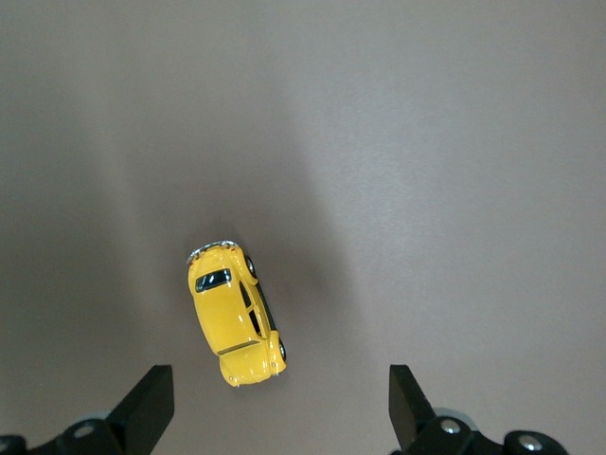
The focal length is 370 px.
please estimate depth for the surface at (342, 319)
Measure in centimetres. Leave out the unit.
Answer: 28.3
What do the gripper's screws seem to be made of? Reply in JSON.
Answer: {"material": "metal"}
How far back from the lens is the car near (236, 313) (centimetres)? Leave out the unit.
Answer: 24.9
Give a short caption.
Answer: Yellow toy car on a grey surface
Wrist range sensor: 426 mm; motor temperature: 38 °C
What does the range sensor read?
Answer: The wrist range sensor reads 426 mm.
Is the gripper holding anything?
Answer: No, nothing is between its jaws.
